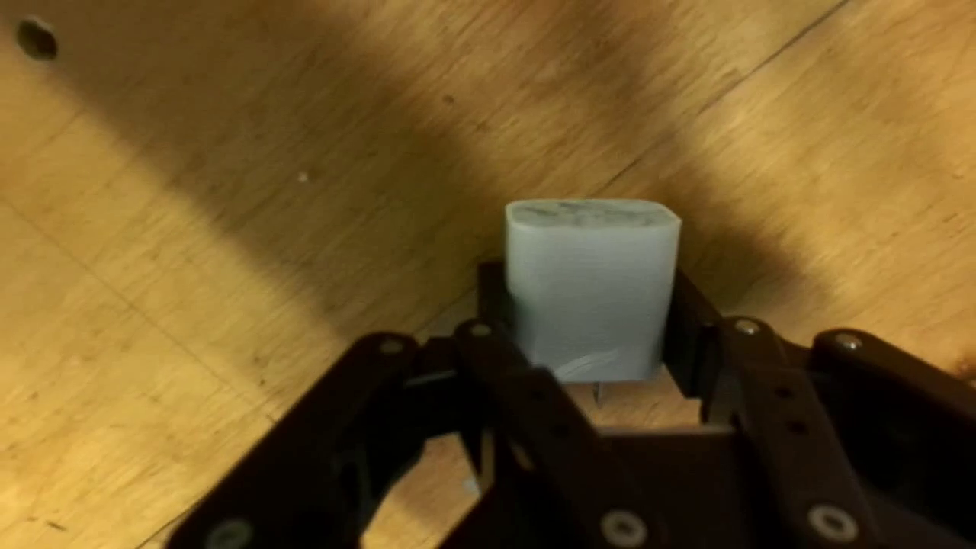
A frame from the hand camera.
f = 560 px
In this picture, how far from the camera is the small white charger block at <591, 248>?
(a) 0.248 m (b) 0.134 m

(b)

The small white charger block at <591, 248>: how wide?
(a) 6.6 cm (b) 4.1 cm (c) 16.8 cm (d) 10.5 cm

(b)

